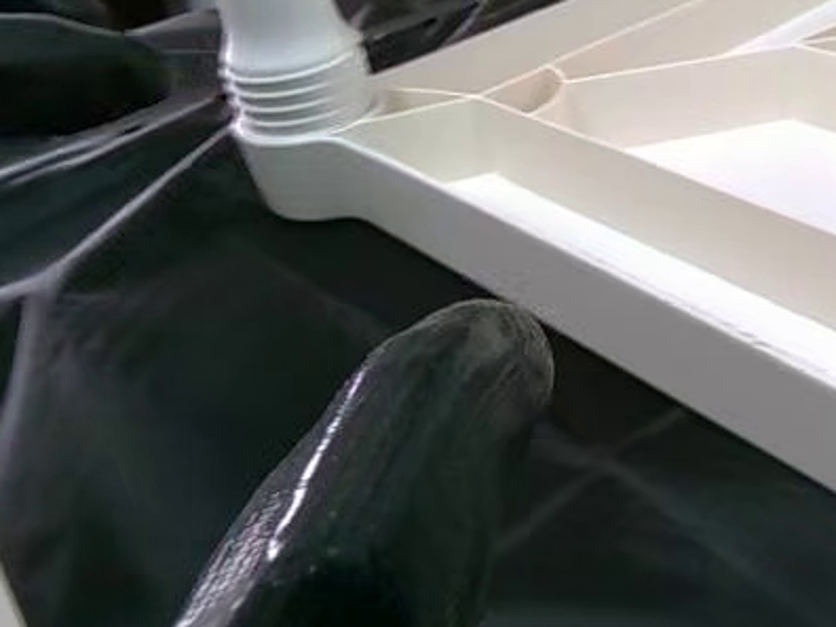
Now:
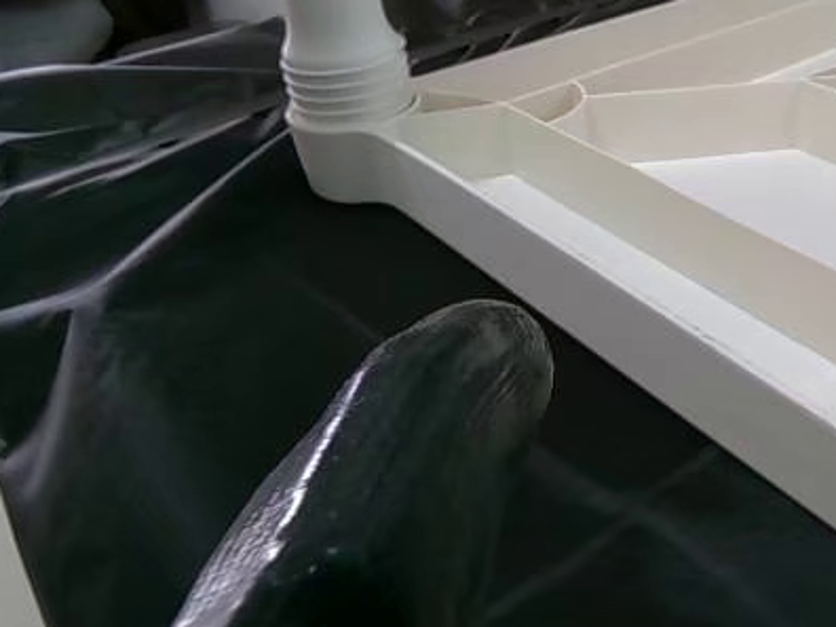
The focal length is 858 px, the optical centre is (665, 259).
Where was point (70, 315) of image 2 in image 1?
[24, 302]
